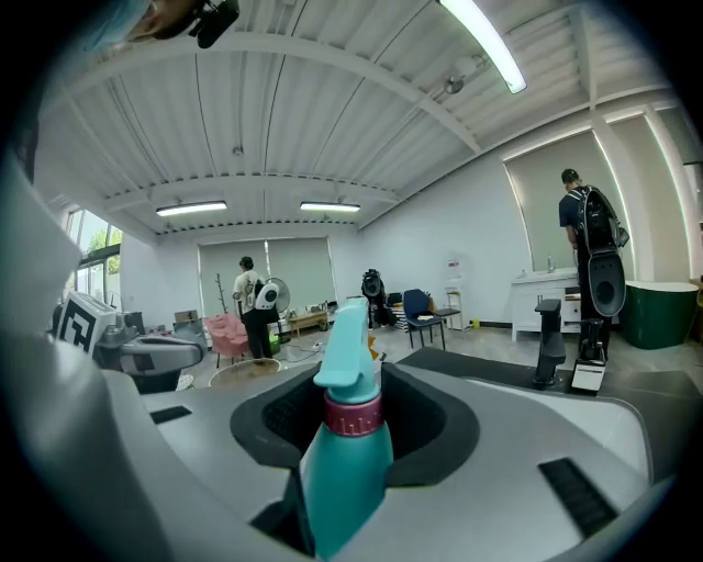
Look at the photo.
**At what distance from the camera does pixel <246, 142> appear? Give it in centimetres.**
145.4

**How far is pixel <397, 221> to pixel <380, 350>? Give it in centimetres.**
308.1

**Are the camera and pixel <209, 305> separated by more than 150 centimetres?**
yes

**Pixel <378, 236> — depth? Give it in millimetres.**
4507

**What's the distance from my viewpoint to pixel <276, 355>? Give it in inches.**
105.8

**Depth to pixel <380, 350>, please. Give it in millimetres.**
2003

